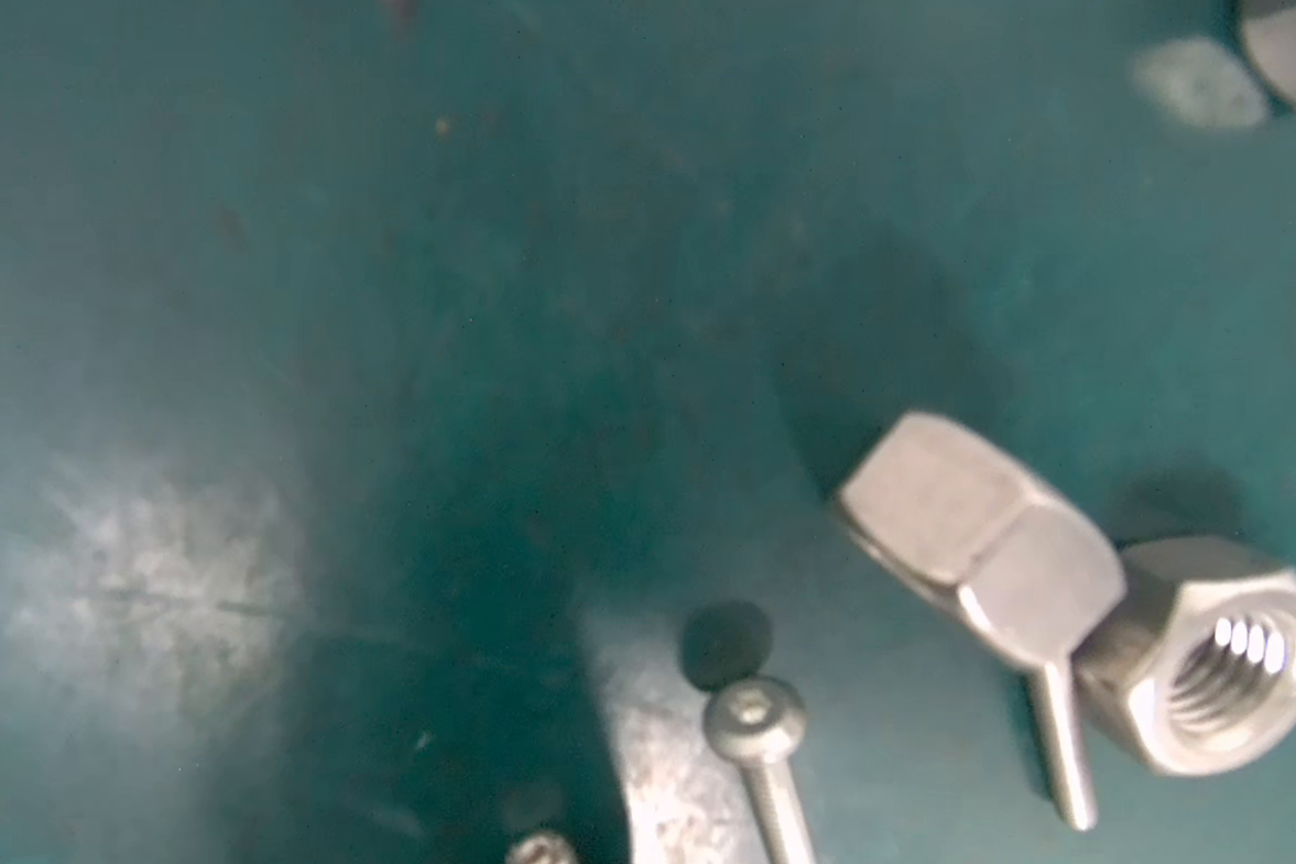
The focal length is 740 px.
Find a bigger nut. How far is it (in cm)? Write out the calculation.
Position in the image: (1204, 662)
Edge pixels: (1153, 769), (1251, 550)
Apparent size = sqrt((1251 - 1153)^2 + (769 - 550)^2) = 240 px
Real size ≈ 2.4 cm
Distance = focal length * real size / apparent size = 740 * 2.4 / 240 = 7.4 cm
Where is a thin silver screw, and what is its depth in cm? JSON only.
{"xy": [755, 717], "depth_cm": 8.5}
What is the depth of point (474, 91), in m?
0.067
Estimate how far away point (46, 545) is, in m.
0.074
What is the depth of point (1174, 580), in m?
0.077
